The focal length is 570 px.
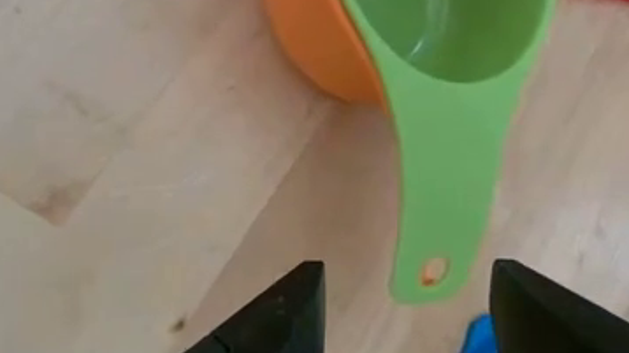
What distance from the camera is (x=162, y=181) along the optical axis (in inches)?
6.88

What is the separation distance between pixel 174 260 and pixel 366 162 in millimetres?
75

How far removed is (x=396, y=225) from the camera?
21.0 cm

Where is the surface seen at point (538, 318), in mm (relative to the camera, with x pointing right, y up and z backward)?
(34, -22, -83)

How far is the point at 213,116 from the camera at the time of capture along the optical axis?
0.182 metres

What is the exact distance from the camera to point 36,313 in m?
0.159

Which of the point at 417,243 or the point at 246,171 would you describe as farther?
the point at 246,171

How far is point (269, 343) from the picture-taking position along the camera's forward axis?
2.84 inches

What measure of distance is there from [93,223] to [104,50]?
5.0cm

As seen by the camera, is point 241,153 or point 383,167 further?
point 383,167

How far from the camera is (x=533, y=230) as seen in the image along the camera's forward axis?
24.2cm

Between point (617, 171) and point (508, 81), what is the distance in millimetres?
146

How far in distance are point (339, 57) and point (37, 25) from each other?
0.270 ft

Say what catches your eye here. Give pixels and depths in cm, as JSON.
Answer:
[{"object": "orange cup", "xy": [311, 21], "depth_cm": 16.0}]

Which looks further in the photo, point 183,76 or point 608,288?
point 608,288

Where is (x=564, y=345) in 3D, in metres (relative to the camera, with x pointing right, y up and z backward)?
(0.034, -0.023, -0.075)

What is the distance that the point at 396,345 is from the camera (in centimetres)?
20.9

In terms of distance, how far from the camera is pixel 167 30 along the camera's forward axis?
176mm
